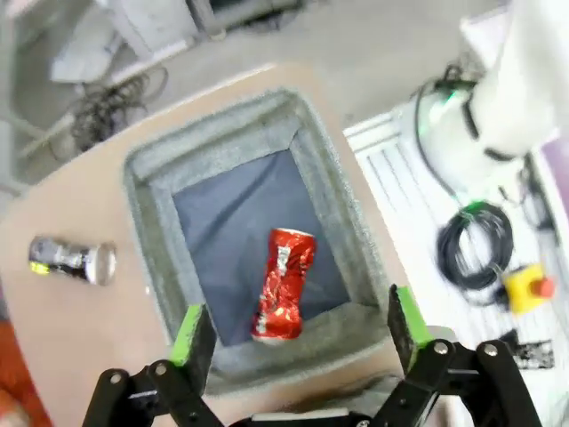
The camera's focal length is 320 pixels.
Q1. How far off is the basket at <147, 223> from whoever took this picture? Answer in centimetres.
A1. 34.5 centimetres.

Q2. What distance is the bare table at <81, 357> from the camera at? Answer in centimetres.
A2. 37.0 centimetres.

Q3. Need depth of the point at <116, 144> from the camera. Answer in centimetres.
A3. 41.4 centimetres.

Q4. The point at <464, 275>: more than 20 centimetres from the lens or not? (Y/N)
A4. Y.

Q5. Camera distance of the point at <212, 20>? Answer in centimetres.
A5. 128.6 centimetres.

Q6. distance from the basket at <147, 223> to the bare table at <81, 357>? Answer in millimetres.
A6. 239 millimetres.

